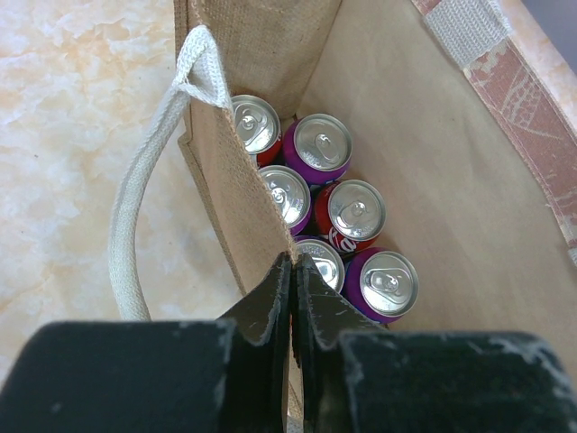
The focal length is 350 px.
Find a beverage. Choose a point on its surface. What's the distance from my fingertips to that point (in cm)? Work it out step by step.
Where the fingertips would meet: pixel (295, 262), depth ~ 14.9 cm
Beverage: pixel (381, 281), depth ~ 28.7 cm
Forward = object depth - fingertip depth = 28.7 - 14.9 = 13.8 cm
Right of the fingertips ~ 7.1 cm
Down from the fingertips ~ 3.4 cm
Total distance = sqrt(forward**2 + right**2 + down**2) = sqrt(13.8**2 + 7.1**2 + 3.4**2) = 15.9 cm
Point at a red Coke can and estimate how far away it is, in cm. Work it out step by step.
Location: (349, 211)
Opposite edges: (342, 181), (359, 250)
Size in the image = sqrt((359 - 342)**2 + (250 - 181)**2) = 71 px
Real size ~ 6.0 cm
Distance = focal length * real size / size in the image = 350 * 6.0 / 71 = 29.6 cm
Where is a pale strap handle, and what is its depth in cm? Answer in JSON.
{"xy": [199, 58], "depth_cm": 13.2}
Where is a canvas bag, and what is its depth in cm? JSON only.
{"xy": [471, 221], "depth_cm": 25.1}
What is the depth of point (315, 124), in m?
0.306
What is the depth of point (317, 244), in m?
0.282
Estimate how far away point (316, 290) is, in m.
0.101
